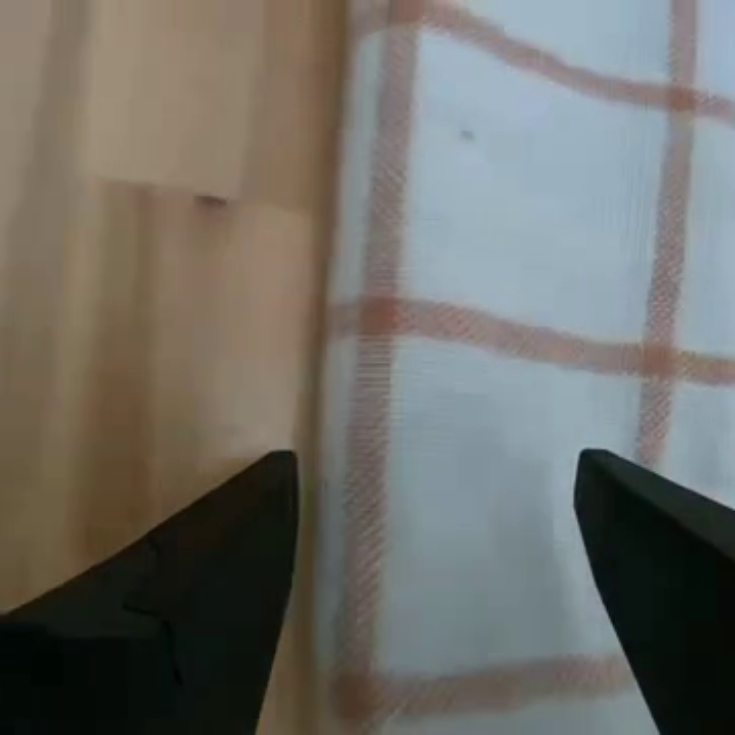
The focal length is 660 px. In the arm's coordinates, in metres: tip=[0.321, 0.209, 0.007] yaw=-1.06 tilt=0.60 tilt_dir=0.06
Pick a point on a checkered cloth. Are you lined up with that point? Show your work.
Checkered cloth: at (691, 233)
Going straight down, the gripper lands at: (435, 483)
Offset right in the image ≈ 0.064 m
Offset up in the image ≈ 0.056 m
Image right, in the arm's axes = (cos(yaw), sin(yaw)) = (cos(-1.06), sin(-1.06)) = (0.489, -0.872)
Image up, in the arm's axes = (-sin(yaw), cos(yaw)) = (0.872, 0.489)
Move = offset right × image right + offset up × image up = 0.064 × (0.489, -0.872) + 0.056 × (0.872, 0.489) = (0.080, -0.028) m
Goal = tip + move = (0.321, 0.209) + (0.080, -0.028) = (0.401, 0.181) m
Length of the move = √(0.080² + (-0.028)²) = 0.085 m
Lined up (within 0.02 m)? 0.085 ≥ 0.02, so no
